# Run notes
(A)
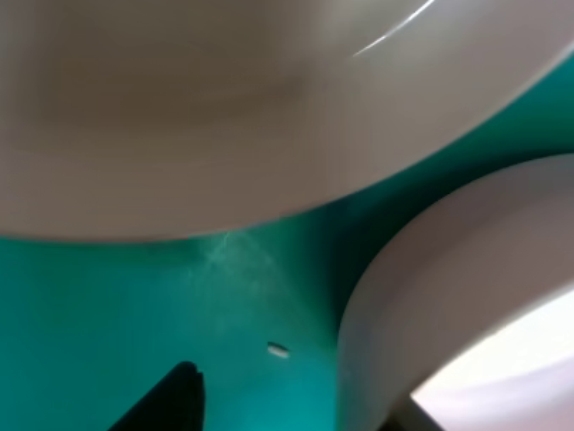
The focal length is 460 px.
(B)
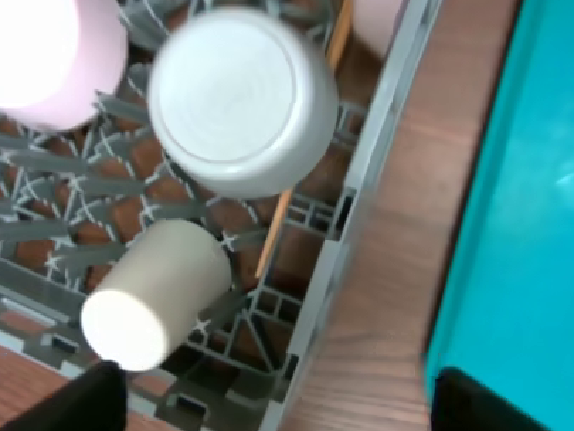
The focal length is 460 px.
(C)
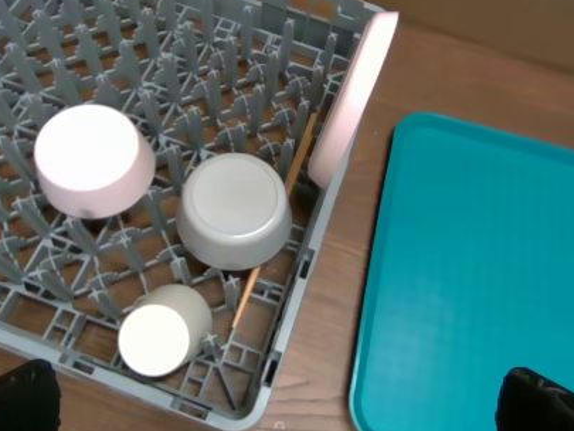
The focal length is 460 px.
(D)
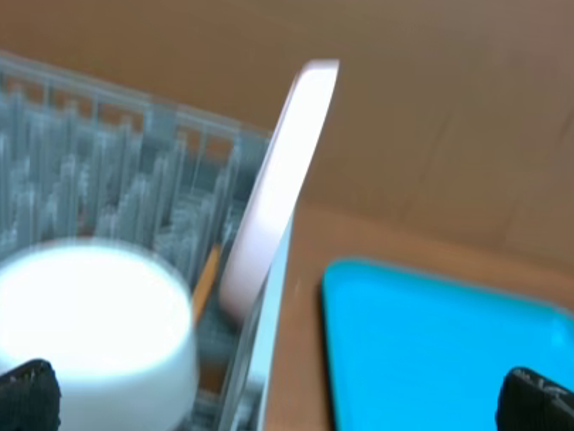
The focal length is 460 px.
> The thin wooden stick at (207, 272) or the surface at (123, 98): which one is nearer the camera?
The thin wooden stick at (207, 272) is closest.
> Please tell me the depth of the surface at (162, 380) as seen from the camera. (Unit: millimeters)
204 millimetres from the camera.
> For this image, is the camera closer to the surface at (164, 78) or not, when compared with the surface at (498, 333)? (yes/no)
No
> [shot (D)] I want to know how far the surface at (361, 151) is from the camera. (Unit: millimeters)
599 millimetres or so.
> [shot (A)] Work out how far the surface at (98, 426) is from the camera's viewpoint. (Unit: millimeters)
About 140 millimetres from the camera.
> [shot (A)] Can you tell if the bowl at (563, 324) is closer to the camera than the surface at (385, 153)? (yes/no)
No
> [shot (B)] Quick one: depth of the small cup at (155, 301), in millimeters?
It's 260 millimetres away.
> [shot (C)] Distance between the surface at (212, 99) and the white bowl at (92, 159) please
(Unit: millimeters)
165 millimetres
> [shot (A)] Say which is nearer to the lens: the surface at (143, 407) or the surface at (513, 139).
the surface at (143, 407)
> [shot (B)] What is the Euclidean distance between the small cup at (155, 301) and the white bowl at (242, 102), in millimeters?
Estimated: 122 millimetres.
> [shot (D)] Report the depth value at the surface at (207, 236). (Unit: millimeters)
Roughly 417 millimetres.
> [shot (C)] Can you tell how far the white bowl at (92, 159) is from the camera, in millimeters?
Somewhere near 436 millimetres.
